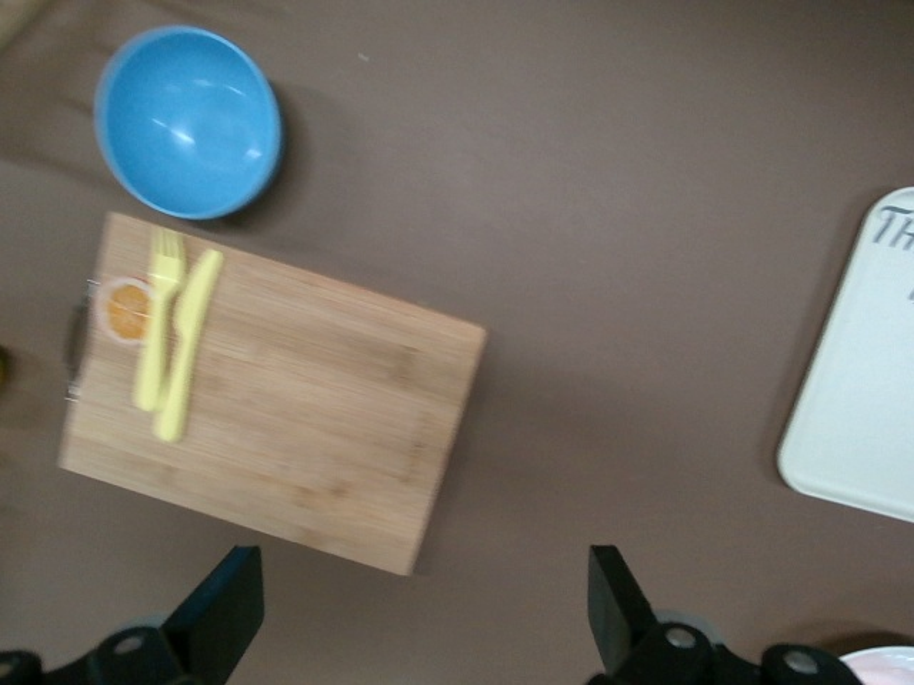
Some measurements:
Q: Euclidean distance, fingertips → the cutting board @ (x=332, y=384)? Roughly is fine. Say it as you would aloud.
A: Three hundred twenty-seven millimetres
